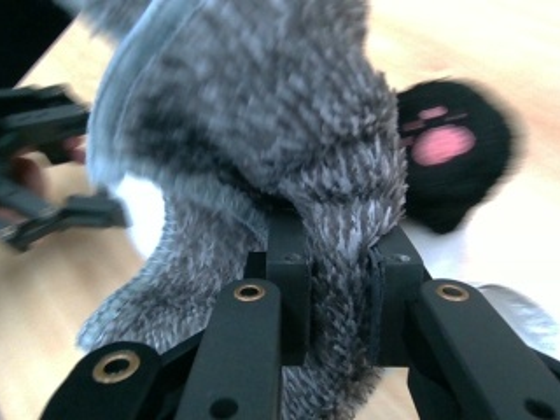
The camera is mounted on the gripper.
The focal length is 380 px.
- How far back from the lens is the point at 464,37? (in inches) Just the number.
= 10.2
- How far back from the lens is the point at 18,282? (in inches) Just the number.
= 13.7
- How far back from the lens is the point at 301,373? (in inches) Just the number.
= 3.4
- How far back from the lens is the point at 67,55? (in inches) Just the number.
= 17.3
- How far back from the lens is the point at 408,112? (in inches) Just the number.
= 4.9
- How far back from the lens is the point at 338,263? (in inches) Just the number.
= 3.2
